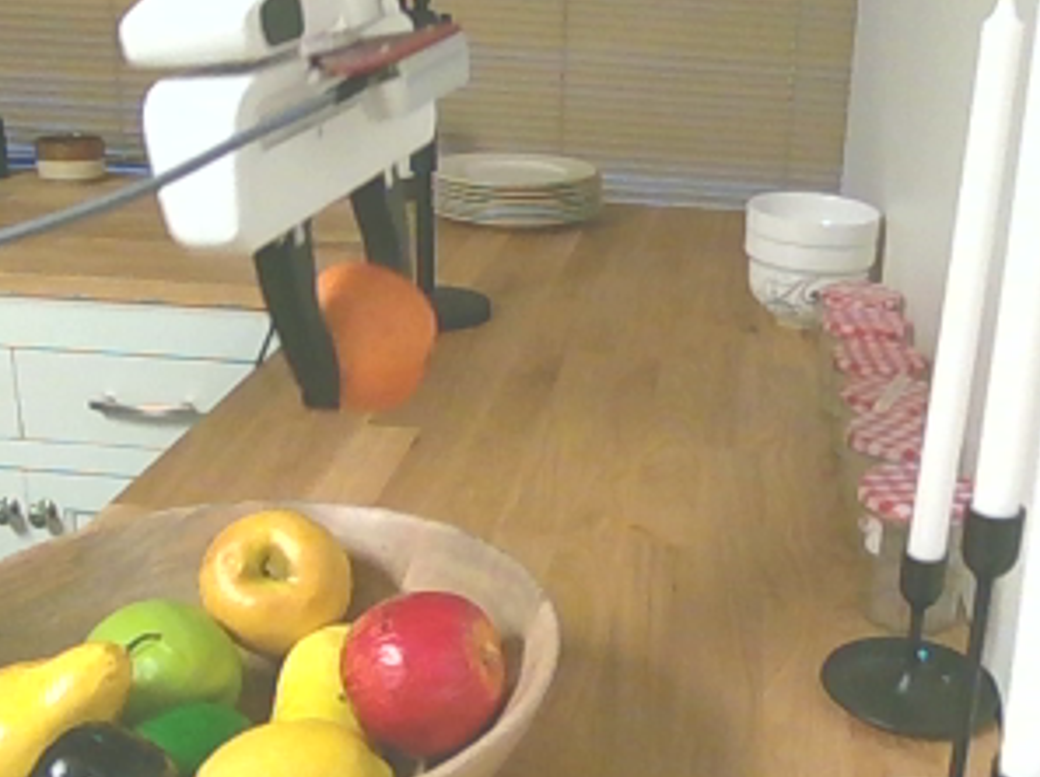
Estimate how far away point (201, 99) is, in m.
0.580
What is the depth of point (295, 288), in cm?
65.9
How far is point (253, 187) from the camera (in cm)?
60.3
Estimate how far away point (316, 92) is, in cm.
65.4
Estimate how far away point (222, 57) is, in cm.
58.6
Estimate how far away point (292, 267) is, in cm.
65.2
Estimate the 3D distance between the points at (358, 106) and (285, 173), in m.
0.075
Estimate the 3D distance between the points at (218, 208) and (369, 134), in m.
0.122
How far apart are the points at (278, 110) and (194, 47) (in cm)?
5.4
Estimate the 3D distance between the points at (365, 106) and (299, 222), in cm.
7.8
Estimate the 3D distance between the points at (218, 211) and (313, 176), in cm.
6.5
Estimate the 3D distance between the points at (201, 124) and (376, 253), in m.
0.165
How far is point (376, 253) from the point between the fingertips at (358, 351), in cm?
5.4
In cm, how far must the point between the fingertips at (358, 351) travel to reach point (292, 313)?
6.3
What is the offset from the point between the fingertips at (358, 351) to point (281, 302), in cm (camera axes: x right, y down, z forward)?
-2.6, -2.3, -5.8
